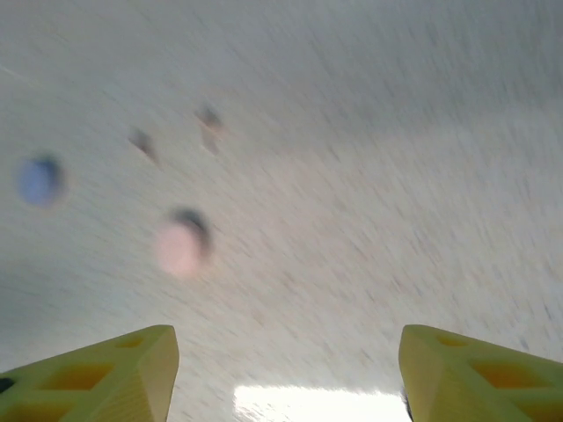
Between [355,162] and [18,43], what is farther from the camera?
[18,43]

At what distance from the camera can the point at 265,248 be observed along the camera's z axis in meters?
0.275

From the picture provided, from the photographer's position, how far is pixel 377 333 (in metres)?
0.239

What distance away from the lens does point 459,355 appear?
2.80 inches

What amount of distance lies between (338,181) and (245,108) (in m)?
0.102

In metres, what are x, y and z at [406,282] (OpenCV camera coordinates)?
(0.084, 0.046, 0.233)

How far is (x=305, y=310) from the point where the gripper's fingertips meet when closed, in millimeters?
172

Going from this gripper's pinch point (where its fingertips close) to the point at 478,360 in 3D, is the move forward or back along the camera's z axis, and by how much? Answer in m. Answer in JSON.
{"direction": "back", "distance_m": 0.023}

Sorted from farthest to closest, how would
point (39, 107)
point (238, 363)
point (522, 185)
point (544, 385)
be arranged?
point (39, 107), point (238, 363), point (522, 185), point (544, 385)

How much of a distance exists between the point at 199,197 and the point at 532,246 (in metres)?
0.247

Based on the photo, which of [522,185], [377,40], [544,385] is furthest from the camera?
[377,40]

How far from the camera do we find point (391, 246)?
9.39 inches

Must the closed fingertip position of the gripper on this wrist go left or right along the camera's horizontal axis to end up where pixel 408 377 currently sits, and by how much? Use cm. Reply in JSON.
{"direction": "right", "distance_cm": 3.1}

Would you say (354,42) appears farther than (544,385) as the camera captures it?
Yes

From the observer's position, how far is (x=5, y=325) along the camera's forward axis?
39.9cm

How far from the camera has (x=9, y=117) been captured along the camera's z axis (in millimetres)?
417

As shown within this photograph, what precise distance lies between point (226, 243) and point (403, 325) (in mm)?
150

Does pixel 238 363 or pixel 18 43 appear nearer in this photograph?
pixel 238 363

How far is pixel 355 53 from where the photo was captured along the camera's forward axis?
10.03 inches

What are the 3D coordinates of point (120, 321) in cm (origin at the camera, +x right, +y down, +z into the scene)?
(-15.7, 10.3, 33.1)

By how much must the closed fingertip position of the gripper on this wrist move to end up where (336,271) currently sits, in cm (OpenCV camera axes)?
(3.8, 0.7, 15.9)

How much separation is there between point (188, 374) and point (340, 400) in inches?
5.26

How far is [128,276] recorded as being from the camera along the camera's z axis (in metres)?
0.329

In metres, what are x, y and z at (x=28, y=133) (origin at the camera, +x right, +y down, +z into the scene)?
(-0.299, -0.096, 0.400)

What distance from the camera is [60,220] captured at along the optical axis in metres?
0.372

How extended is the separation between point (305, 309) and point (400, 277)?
0.074 metres

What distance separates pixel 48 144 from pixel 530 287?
1.536ft
